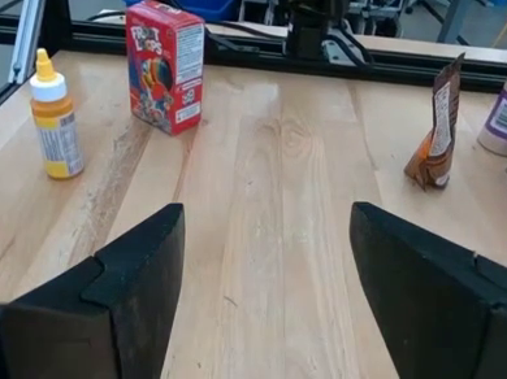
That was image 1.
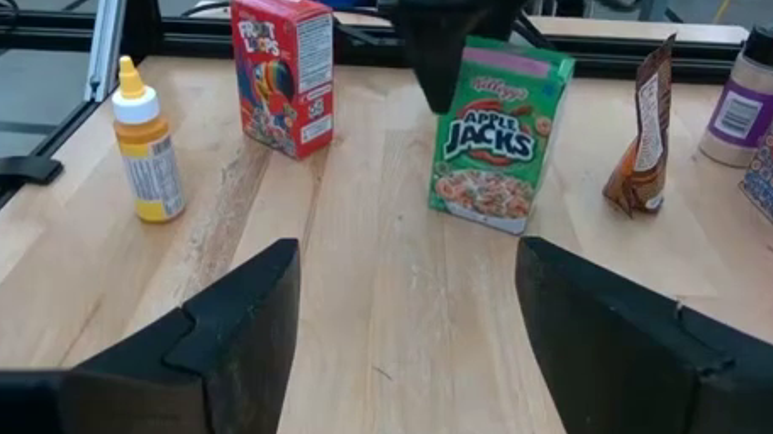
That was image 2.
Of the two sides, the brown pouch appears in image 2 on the right.
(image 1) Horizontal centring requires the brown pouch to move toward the left.
